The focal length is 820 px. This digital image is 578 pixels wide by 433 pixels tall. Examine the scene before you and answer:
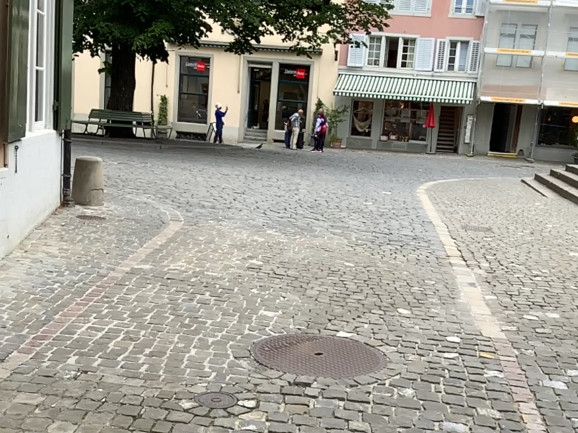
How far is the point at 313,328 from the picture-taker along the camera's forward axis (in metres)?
4.77

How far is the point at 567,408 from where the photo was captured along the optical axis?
3826 millimetres

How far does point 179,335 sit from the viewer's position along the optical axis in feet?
14.5

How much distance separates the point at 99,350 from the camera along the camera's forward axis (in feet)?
13.3

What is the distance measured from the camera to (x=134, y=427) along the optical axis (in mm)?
3211

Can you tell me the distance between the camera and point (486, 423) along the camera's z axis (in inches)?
140

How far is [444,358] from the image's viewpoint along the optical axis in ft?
14.5

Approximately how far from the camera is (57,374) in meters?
3.70
